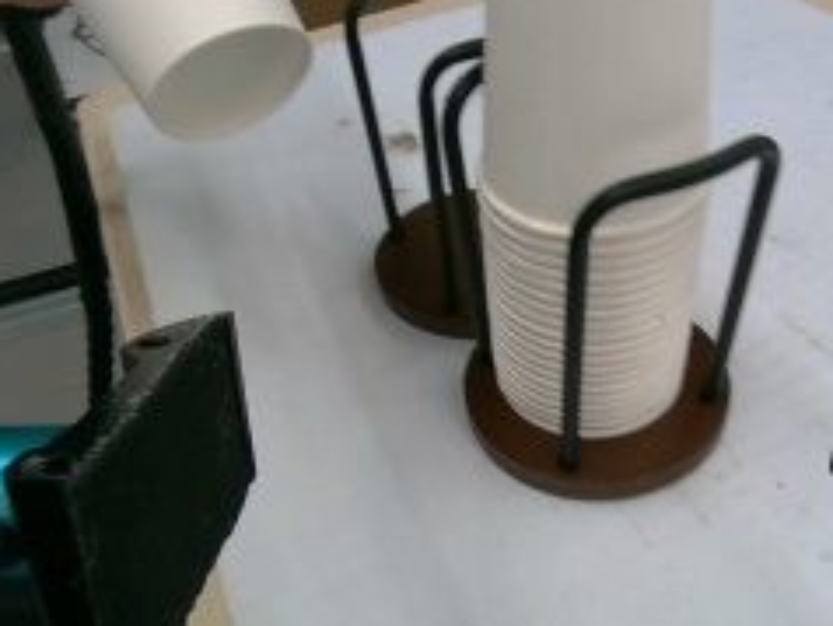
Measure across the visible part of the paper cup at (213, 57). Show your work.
Actual span ≈ 5.6 cm
Edge pixels: (110, 57), (309, 57)
Apparent span = 309 - 110 = 199 px
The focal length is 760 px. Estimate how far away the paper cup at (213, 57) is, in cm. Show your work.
Depth = focal length · actual span / apparent span = 760 · 5.6 / 199 = 21.4 cm
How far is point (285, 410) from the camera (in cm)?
32.6
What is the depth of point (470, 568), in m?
0.267
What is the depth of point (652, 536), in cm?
26.9
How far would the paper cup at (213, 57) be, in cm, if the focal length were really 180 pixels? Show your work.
Depth = focal length · actual span / apparent span = 180 · 5.6 / 199 = 5.1 cm
